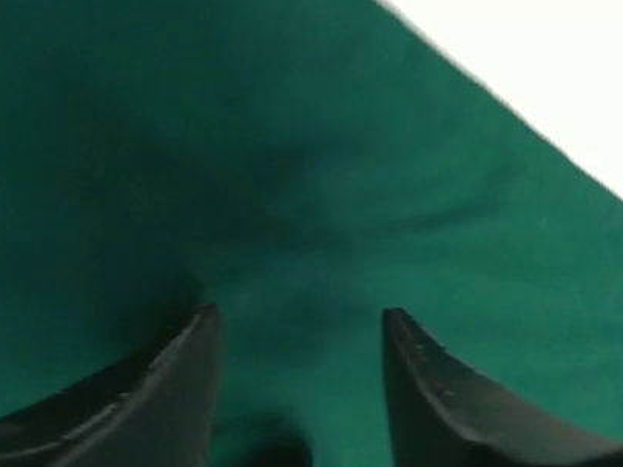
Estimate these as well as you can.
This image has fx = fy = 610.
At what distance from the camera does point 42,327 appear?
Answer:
~15.4 cm
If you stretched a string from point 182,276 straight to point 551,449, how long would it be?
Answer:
~11.4 cm
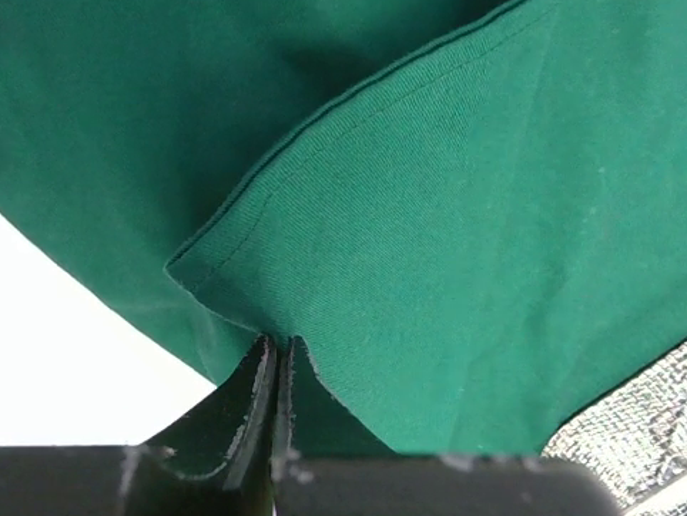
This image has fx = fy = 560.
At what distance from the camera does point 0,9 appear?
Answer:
~13.3 cm
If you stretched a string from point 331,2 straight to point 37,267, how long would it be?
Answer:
~12.4 cm
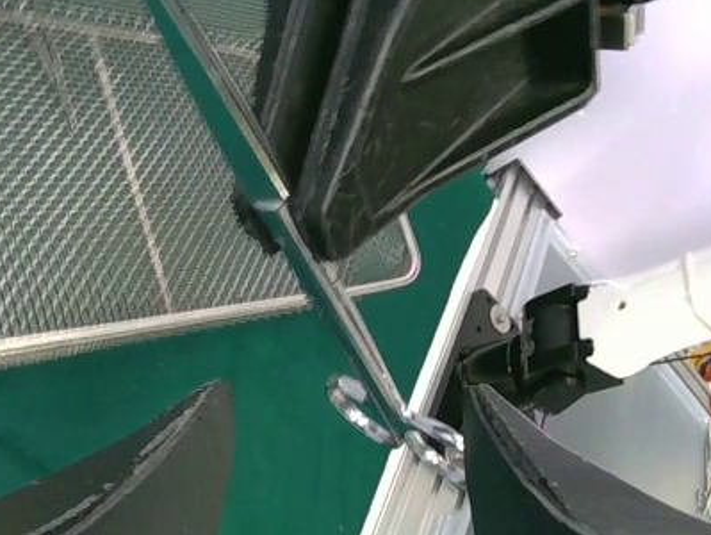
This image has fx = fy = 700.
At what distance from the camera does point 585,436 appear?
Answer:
~74.2 cm
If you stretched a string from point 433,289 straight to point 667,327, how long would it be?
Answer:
~22.5 cm
